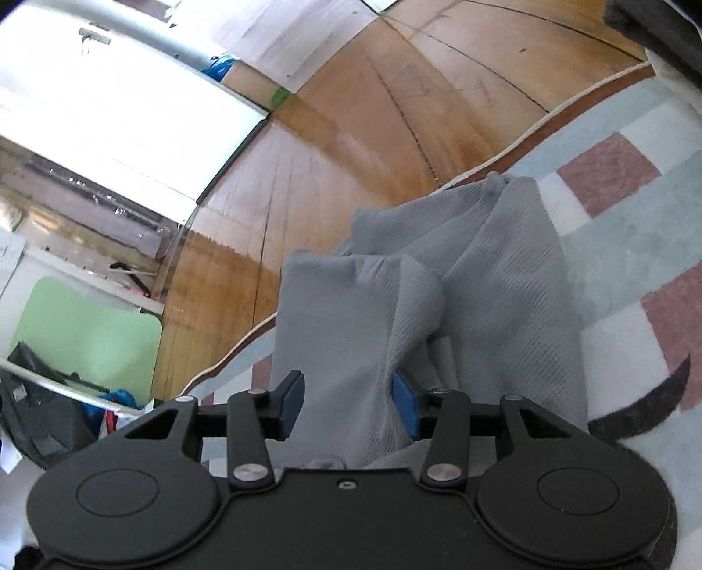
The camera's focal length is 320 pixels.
The picture puts pixel (x=293, y=98) at a depth of 997 millimetres.
Of the rug at (x=623, y=264) and pixel (x=464, y=421), the more distant from the viewpoint is the rug at (x=623, y=264).
The distance separating pixel (x=293, y=98) and the rug at (x=623, y=264) is roughly 1171 millimetres.
Of pixel (x=259, y=412) and pixel (x=301, y=87), the camera is closer to pixel (x=259, y=412).
Pixel (x=80, y=236) is farther from the camera than pixel (x=242, y=164) by 753 millimetres.
In this image, the depth of pixel (x=220, y=285) is roughly 693 millimetres.
